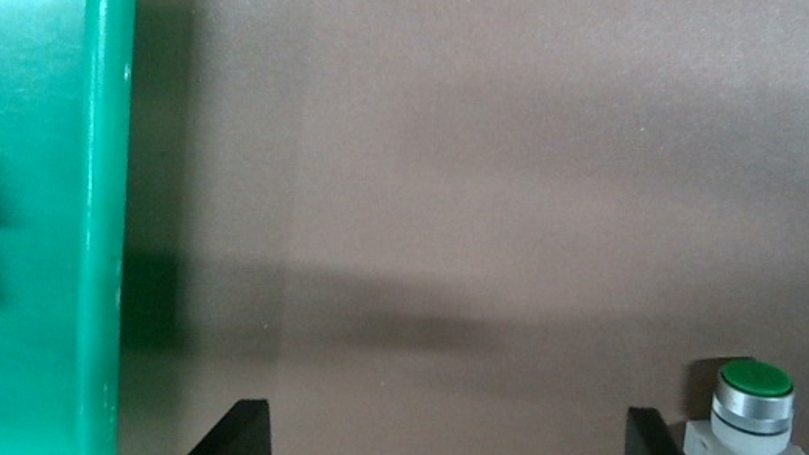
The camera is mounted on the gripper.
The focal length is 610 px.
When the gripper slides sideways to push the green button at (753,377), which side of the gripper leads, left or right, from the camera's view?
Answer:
right
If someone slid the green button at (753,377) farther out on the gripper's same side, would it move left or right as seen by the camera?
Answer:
right
